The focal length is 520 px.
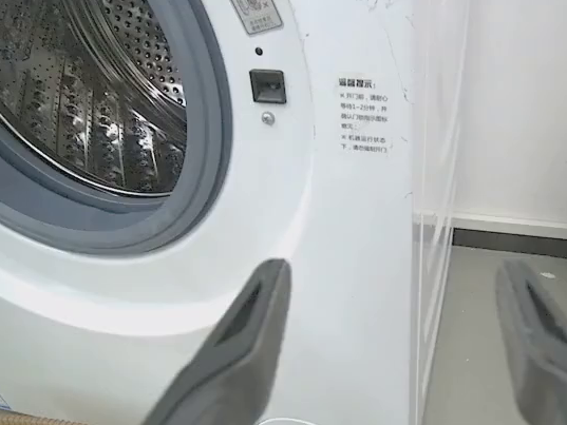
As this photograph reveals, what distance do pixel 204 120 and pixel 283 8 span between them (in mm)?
100

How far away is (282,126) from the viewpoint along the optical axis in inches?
14.38

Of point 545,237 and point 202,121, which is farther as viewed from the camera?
point 545,237

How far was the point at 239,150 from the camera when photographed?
391 mm

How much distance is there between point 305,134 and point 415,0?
11.8cm

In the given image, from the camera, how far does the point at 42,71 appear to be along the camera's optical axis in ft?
2.172

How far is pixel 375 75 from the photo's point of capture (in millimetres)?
301

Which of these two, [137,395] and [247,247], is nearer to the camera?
[247,247]

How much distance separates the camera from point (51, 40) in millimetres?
672

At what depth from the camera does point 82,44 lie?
2.325ft

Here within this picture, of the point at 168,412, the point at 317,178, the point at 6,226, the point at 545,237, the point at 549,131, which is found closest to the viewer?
the point at 168,412

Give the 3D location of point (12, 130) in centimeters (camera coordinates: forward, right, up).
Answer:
(60.0, -27.7, 8.4)

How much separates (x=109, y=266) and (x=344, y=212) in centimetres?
26.4

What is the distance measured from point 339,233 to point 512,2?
1.742 feet

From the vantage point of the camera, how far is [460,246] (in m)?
0.957

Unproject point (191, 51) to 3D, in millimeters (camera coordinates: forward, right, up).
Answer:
(358, -57, 104)

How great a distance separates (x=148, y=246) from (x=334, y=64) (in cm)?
25.6

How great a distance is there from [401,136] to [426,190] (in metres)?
0.096

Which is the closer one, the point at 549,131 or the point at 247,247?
the point at 247,247

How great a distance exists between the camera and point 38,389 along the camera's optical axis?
677 millimetres

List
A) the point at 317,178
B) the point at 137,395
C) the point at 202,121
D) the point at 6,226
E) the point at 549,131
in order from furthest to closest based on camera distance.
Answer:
the point at 549,131
the point at 137,395
the point at 6,226
the point at 202,121
the point at 317,178

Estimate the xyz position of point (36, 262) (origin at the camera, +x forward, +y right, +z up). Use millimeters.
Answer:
(560, -240, -50)

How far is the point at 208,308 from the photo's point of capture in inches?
19.30
